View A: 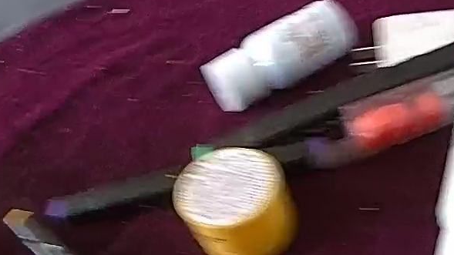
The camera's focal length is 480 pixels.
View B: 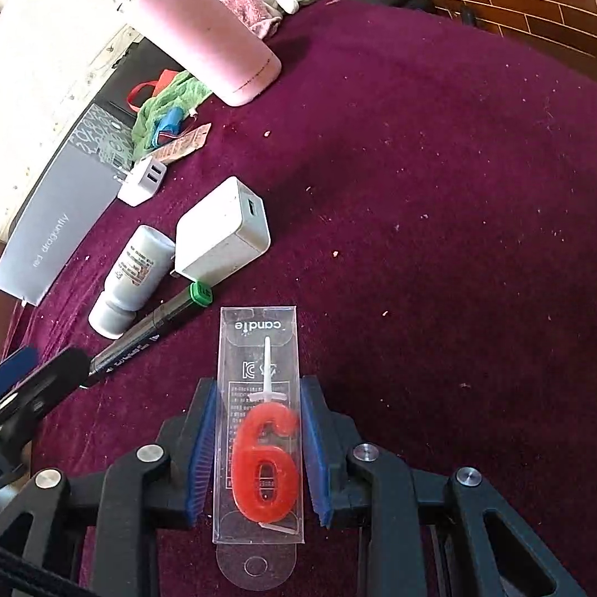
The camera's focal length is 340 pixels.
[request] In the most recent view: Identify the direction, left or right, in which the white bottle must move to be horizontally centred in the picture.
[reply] Right
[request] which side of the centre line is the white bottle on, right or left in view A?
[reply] Right
